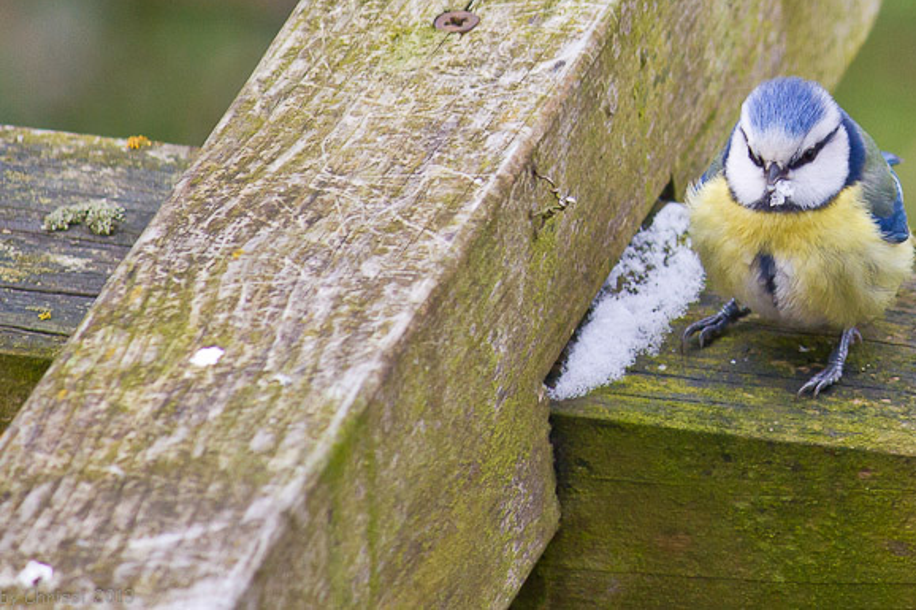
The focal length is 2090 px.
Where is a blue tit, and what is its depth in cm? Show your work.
Position in the image: (801, 219)
Edges: (782, 80), (823, 387)
Apparent size = sqrt((823 - 782)^2 + (387 - 80)^2) = 310 px
True size: about 7.8 cm
Depth = focal length * true size / apparent size = 2090 * 7.8 / 310 = 52.6 cm
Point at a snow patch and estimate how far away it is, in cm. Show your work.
Position in the image: (634, 305)
Edges: (569, 398), (688, 217)
Apparent size = sqrt((688 - 569)^2 + (398 - 217)^2) = 217 px
True size: about 4.8 cm
Depth = focal length * true size / apparent size = 2090 * 4.8 / 217 = 46.2 cm
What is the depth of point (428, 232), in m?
0.398
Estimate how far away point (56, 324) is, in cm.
44.2
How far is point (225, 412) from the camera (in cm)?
36.9
